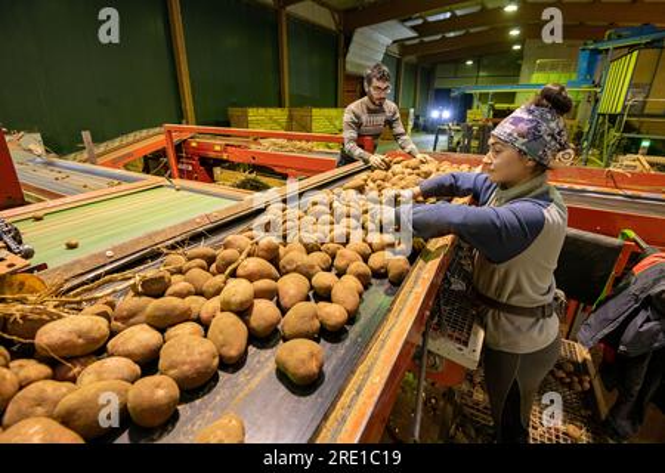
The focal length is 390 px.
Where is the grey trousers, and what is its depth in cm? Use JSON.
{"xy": [516, 388], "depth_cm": 198.2}
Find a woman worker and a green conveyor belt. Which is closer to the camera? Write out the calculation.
Woman worker: pixel (510, 250), depth ≈ 155.3 cm
Green conveyor belt: pixel (113, 220), depth ≈ 224.4 cm
Compare the depths: 155.3 < 224.4
Closer to the camera: woman worker
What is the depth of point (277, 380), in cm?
114.8
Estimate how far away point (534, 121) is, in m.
1.54
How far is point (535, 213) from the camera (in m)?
1.51
